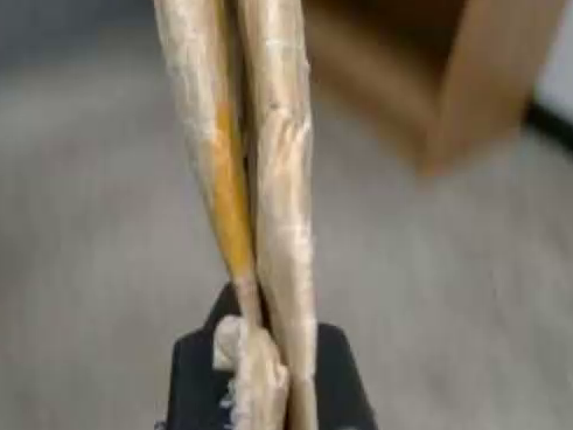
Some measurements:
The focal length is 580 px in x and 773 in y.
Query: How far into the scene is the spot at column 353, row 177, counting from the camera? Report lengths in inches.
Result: 34
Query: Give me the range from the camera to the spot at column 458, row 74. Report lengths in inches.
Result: 34
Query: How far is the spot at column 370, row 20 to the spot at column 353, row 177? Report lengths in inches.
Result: 15
